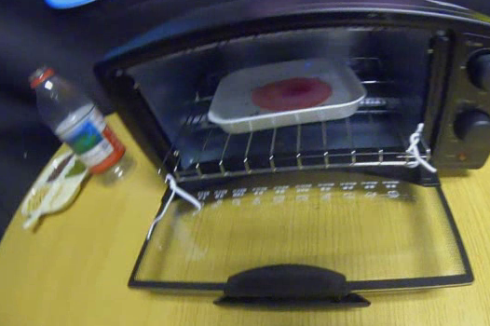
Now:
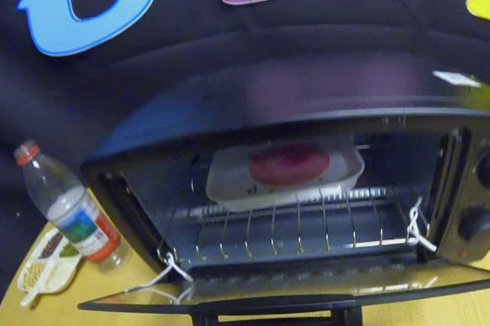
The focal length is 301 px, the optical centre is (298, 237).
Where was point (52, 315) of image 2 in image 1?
[53, 234]
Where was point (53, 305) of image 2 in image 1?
[55, 224]
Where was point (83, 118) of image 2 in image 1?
[91, 59]
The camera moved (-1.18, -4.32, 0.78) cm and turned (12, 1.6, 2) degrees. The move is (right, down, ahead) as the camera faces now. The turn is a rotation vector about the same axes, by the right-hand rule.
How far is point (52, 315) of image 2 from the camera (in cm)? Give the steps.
Match in image 1: (53, 234)
Lens distortion: too large to triangulate
Depth ≈ 24.9 cm
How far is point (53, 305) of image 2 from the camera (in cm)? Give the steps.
Match in image 1: (55, 224)
Lens distortion: too large to triangulate
Depth ≈ 25.9 cm
